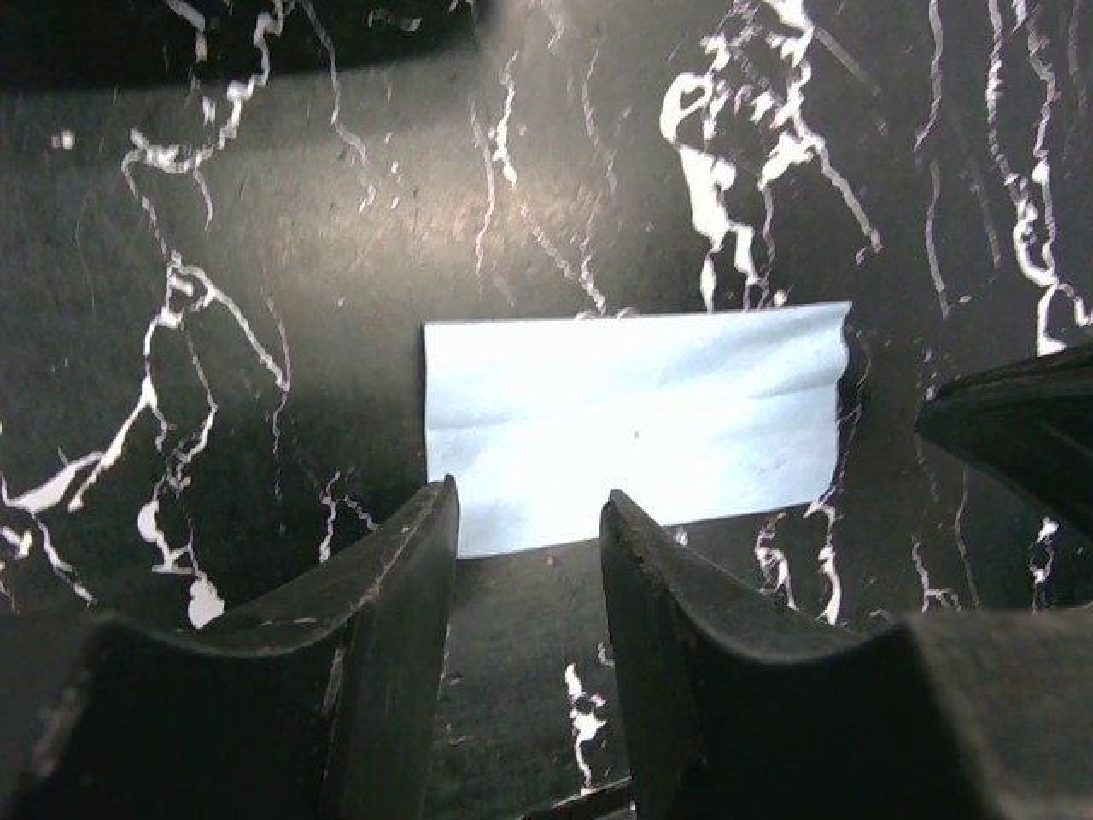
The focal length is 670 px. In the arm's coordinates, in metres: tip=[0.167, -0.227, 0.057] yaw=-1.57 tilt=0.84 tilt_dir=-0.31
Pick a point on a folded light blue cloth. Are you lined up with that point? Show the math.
Folded light blue cloth: at (632, 429)
Going straight down, the gripper lands at: (479, 469)
Offset right in the image ≈ 0.047 m
Offset up in the image ≈ 0.010 m
Image right, in the arm's axes = (cos(yaw), sin(yaw)) = (cos(-1.57), sin(-1.57)) = (0.001, -1.000)
Image up, in the arm's axes = (-sin(yaw), cos(yaw)) = (1.000, 0.001)
Move = offset right × image right + offset up × image up = 0.047 × (0.001, -1.000) + 0.010 × (1.000, 0.001) = (0.010, -0.047) m
Target = tip + move = (0.167, -0.227) + (0.010, -0.047) = (0.177, -0.274) m
Distance to move = √(0.010² + (-0.047)²) = 0.048 m
Lined up (within 0.02 m)? 0.048 ≥ 0.02, so no
